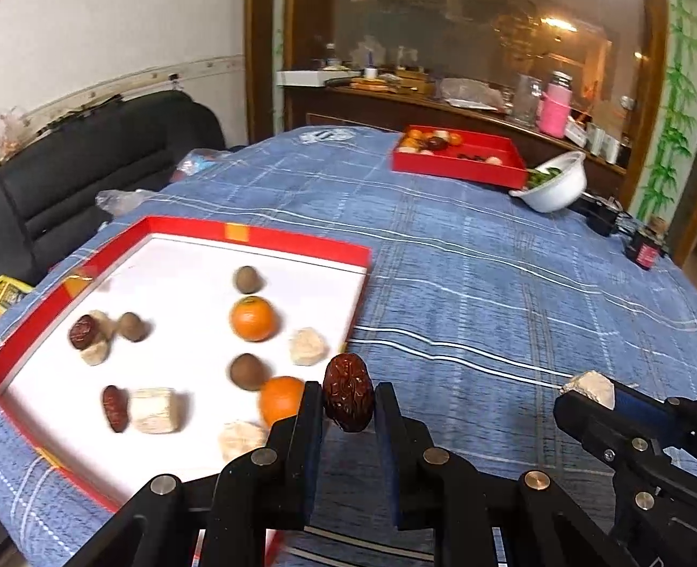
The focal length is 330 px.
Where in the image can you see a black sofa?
(44,180)

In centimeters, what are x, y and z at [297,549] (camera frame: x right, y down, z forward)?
(-2.5, 13.3, 12.6)

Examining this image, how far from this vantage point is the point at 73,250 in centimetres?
78.5

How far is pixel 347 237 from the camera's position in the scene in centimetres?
35.8

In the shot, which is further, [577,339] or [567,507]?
[577,339]

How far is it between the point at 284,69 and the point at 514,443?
4.477 feet

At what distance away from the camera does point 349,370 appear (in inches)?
4.78

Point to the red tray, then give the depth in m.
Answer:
(253,236), 0.315 m

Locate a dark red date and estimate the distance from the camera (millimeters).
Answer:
(349, 399), 113 millimeters

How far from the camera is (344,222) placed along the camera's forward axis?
15.03 inches

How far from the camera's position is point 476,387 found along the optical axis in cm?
21.4

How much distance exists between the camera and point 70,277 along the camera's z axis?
229 mm

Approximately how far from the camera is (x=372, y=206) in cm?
42.0

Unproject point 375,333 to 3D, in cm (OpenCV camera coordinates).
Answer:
(2.1, 3.8, 25.0)

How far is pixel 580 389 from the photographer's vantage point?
11.1 centimetres

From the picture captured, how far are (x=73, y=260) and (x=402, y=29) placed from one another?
47.54 inches

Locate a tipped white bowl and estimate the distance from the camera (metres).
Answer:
[554,191], 0.410 metres

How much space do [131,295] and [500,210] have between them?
489mm

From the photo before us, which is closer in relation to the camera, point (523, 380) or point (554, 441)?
point (554, 441)

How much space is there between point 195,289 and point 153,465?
6.32 inches

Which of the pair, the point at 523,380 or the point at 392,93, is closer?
the point at 523,380
